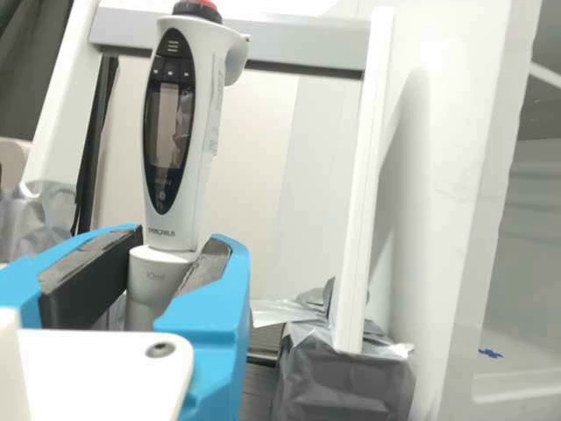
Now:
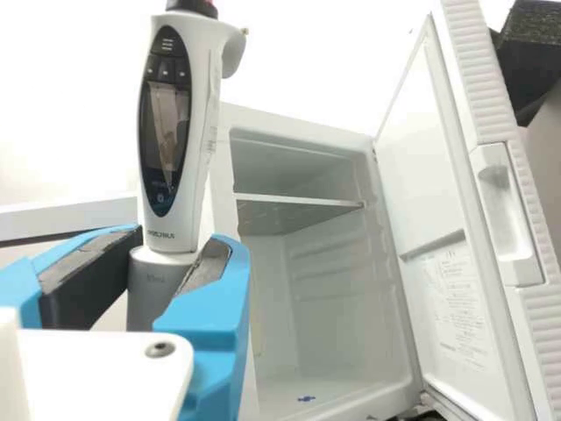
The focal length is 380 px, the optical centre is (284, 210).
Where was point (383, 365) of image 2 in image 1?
out of view
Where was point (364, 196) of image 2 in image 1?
out of view
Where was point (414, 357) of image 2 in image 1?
out of view
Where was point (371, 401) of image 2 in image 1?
out of view
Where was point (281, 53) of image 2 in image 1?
out of view
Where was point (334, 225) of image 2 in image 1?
out of view
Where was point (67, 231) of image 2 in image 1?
[272, 63]
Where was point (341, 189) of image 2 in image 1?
out of view
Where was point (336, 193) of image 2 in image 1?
out of view
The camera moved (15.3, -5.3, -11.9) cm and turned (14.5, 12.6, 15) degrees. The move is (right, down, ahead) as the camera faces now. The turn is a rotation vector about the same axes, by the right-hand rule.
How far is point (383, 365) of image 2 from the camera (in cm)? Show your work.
In image 1: out of view, so can't triangulate
Depth by eye ≈ 59.4 cm
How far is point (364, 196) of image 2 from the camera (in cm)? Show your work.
In image 1: out of view, so can't triangulate
Depth by eye ≈ 64.3 cm
